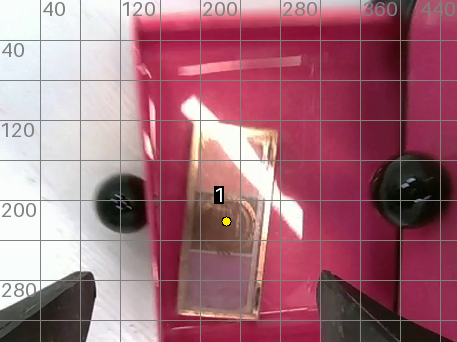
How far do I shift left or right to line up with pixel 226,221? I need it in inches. 0.3 in to the right
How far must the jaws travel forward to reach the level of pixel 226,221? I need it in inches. Roughly 3.4 in
